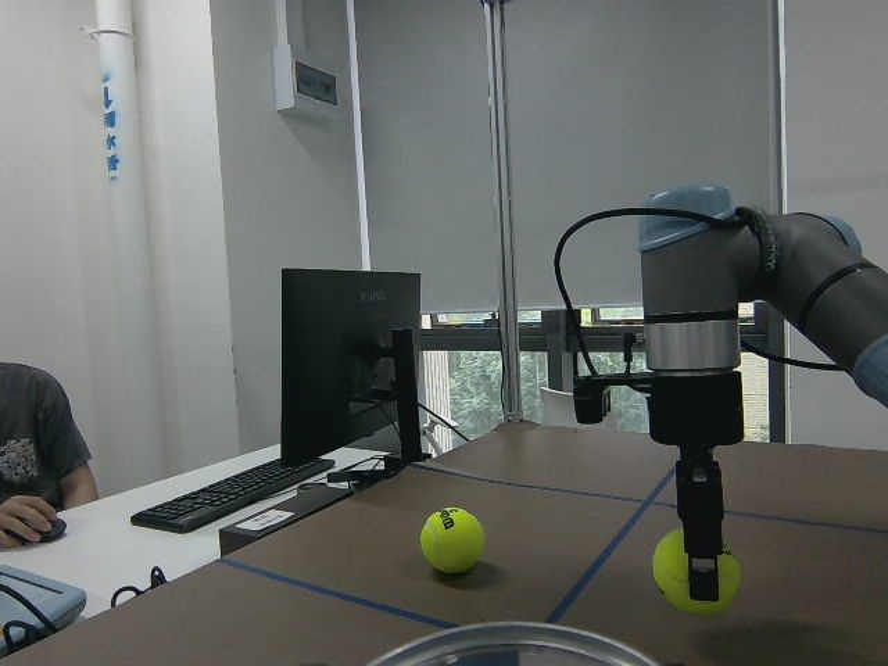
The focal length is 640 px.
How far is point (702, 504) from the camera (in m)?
0.487
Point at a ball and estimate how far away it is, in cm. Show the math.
Pixel: (451, 537)
Endpoints: (453, 508), (453, 572)
Span in pixels = 572 - 508 = 64 px
Actual span ~ 6.4 cm
Depth = focal length * actual span / span in pixels = 640 * 6.4 / 64 = 64.0 cm
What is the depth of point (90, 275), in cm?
243.1
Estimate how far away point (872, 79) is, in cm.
193.6
